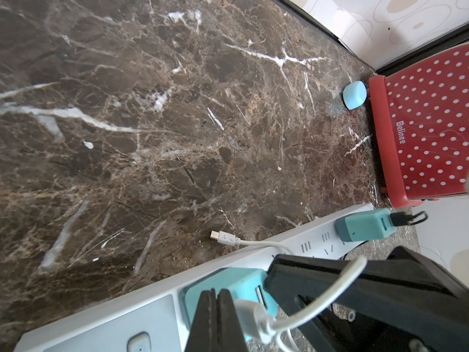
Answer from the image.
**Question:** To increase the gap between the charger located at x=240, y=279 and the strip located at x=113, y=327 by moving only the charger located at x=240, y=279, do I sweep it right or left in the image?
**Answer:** Right.

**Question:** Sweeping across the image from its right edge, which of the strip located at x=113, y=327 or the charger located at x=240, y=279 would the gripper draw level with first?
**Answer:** The charger.

